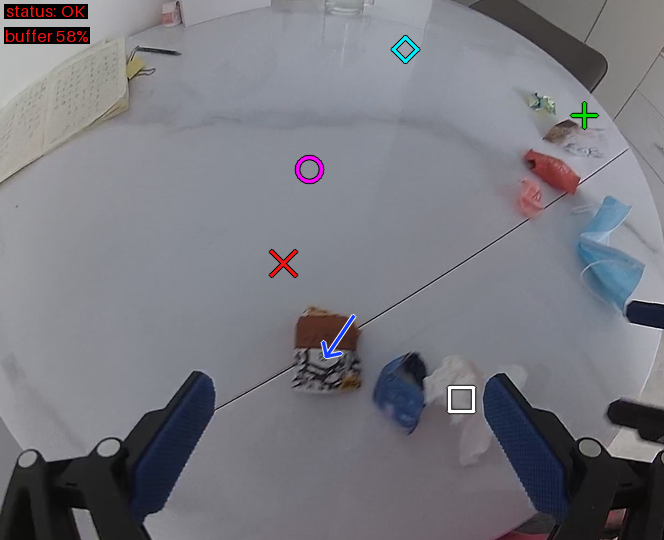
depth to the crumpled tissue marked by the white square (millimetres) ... 186
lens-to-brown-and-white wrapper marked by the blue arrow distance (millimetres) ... 215
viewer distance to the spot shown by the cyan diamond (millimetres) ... 469
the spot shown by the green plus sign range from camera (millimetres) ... 461
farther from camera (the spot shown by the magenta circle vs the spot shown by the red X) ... spot shown by the magenta circle
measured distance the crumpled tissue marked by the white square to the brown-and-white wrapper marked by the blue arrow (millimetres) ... 92
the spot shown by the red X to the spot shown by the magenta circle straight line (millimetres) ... 107
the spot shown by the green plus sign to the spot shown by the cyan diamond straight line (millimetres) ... 374
